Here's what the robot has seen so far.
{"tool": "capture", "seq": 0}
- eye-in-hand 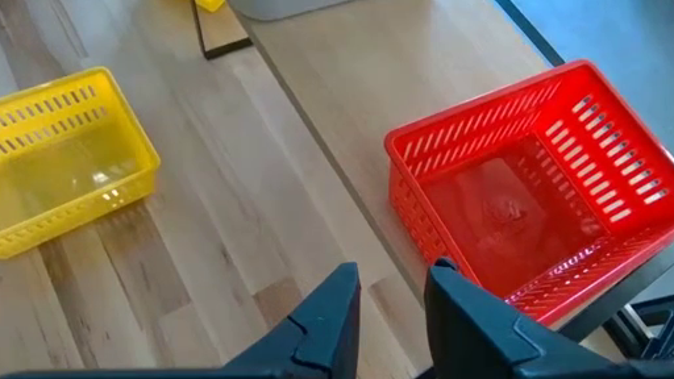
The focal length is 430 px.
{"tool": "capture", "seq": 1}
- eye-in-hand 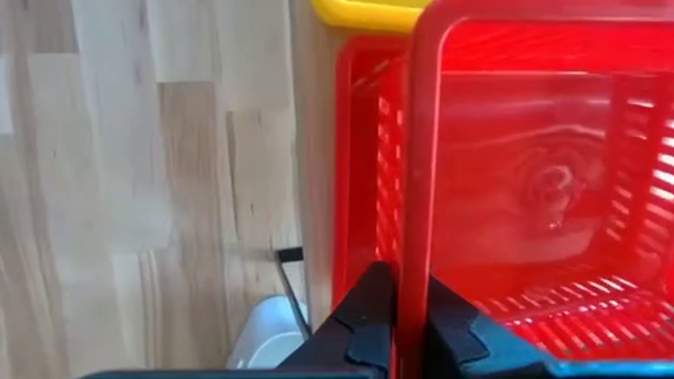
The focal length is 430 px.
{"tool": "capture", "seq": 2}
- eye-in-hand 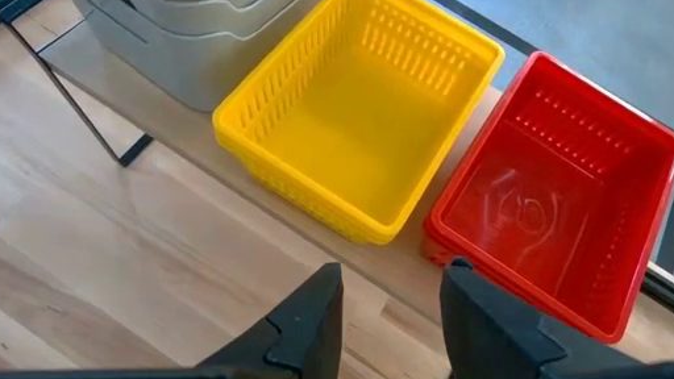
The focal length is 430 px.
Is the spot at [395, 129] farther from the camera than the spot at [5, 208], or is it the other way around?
the spot at [5, 208]

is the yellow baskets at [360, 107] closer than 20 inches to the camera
yes

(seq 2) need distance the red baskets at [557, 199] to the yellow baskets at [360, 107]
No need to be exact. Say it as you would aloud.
six inches

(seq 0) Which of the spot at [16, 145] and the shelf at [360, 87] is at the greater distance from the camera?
the spot at [16, 145]

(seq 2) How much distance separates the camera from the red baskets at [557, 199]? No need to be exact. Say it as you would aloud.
twelve inches

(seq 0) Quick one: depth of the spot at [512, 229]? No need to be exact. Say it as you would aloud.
eleven inches

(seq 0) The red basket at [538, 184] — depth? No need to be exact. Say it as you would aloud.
eleven inches

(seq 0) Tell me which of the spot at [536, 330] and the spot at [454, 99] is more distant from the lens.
the spot at [454, 99]

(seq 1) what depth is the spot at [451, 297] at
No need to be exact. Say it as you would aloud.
three inches

